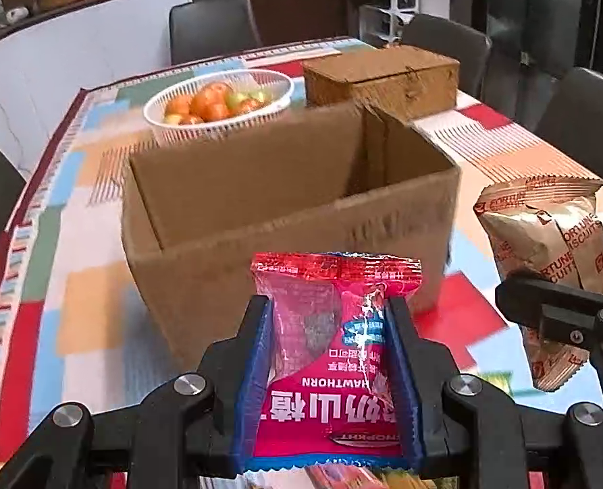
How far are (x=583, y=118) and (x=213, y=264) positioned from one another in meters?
0.70

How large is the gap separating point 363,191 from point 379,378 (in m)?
0.35

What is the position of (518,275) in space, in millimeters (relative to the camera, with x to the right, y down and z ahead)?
(78, 13, 135)

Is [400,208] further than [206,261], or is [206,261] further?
[400,208]

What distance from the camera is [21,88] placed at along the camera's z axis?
1.51 meters

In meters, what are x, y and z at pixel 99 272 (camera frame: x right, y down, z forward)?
(-0.240, 0.037, 0.453)

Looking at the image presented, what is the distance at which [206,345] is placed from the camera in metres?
0.29

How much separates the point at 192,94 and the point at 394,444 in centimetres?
73.7

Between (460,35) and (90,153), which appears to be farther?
(460,35)

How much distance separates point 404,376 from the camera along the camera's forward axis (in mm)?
87

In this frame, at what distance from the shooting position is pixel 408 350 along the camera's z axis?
0.09 m

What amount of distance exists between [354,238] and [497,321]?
18.1 centimetres

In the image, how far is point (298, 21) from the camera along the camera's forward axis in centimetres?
233.3

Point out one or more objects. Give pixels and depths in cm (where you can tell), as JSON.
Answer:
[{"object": "open brown cardboard box", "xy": [292, 217]}, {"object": "pink-red plastic hawthorn snack packet", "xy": [335, 352], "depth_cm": 10.3}]

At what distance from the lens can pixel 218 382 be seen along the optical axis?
3.36 inches

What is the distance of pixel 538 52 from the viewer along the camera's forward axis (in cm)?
145.5

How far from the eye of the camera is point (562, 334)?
4.56 inches

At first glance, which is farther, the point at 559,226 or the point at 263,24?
the point at 263,24
